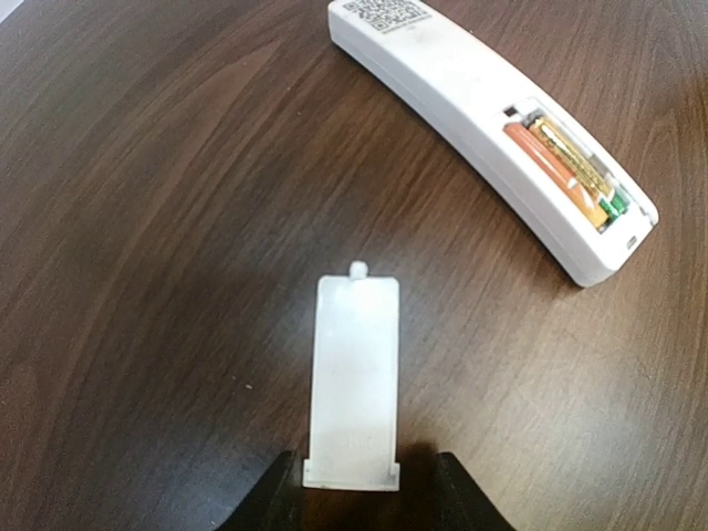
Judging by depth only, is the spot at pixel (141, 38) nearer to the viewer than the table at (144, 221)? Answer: no
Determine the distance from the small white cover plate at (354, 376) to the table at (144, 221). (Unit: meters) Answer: approx 0.095 m
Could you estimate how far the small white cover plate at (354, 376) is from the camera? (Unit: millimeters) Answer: That's 103 mm.
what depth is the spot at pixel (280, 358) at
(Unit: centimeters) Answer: Maybe 10.6 cm.
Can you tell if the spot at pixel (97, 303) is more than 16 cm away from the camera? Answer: no
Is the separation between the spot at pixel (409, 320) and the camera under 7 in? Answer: yes
